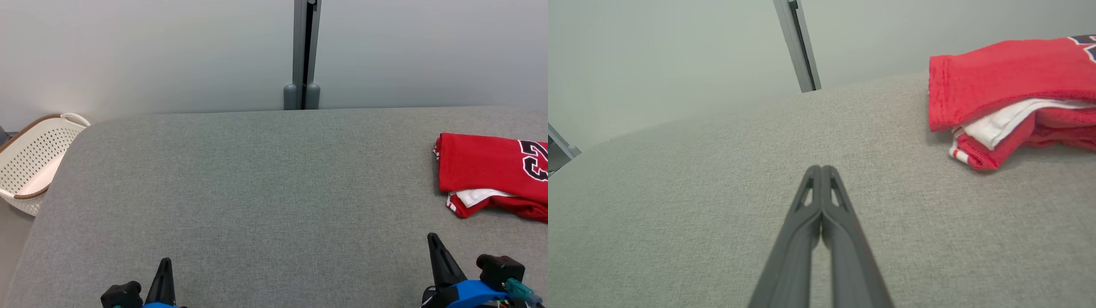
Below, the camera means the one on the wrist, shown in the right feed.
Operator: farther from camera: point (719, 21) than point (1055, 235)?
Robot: yes
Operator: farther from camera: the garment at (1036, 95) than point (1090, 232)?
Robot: yes
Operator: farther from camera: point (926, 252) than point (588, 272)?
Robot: no
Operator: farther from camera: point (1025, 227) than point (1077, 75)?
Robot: no
